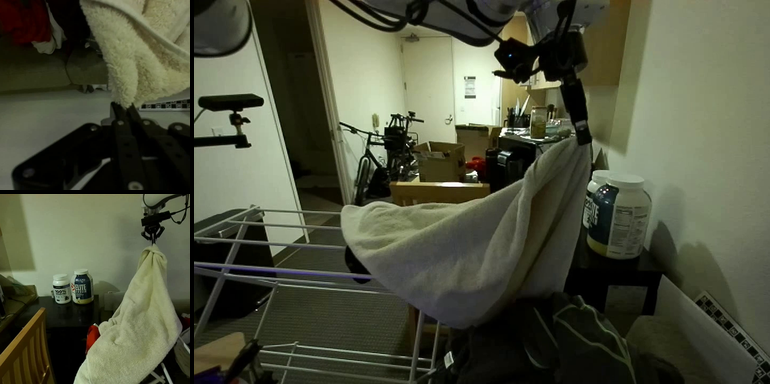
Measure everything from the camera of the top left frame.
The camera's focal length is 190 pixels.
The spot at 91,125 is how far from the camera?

4.8 in, roughly.

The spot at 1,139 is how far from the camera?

37.9 in, roughly.

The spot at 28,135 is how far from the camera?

37.1 in, roughly.

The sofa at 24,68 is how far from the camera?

37.2 in, roughly.

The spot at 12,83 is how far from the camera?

39.7 in, roughly.

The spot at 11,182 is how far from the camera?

3.0 in, roughly.

